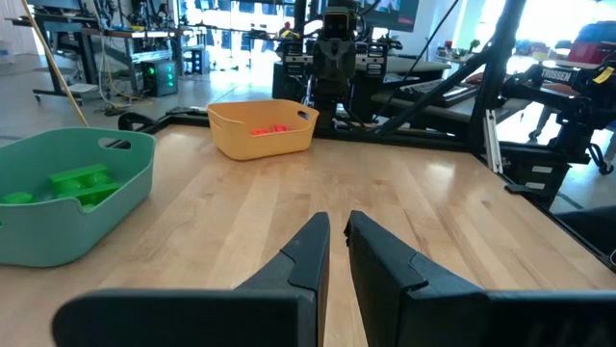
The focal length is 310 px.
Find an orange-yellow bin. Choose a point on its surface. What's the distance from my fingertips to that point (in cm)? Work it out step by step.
Where the fingertips would meet: pixel (339, 231), depth ≈ 11.0 cm
Orange-yellow bin: pixel (253, 147), depth ≈ 56.9 cm
Forward = object depth − fingertip depth = 56.9 − 11.0 = 45.9 cm
Right of the fingertips ≈ -11.4 cm
Down from the fingertips ≈ -7.1 cm
Straight-line distance = √(forward² + right² + down²) = √(45.9² + (-11.4)² + (-7.1)²) = 47.8 cm
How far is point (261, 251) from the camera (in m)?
0.35
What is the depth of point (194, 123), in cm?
73.8
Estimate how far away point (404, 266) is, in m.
0.07
